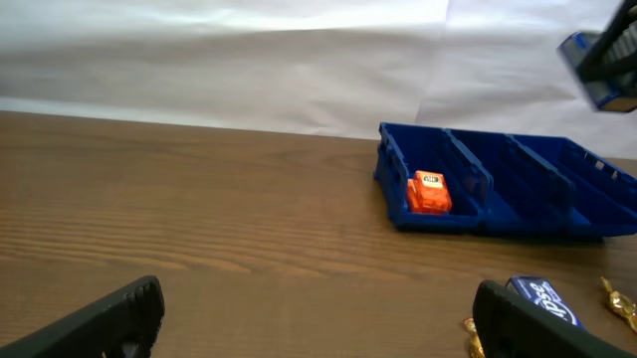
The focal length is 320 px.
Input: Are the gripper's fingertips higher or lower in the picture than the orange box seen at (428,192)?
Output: Lower
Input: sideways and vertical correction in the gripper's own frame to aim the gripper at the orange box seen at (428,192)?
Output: 4.9 in to the right / 4.5 in down
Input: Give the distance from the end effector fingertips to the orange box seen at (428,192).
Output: Around 12.9 in
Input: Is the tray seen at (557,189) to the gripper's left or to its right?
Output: Right
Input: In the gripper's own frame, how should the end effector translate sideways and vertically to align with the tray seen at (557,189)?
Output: 10.8 in to the right / 4.2 in down
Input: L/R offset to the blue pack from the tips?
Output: 7.9 in to the right
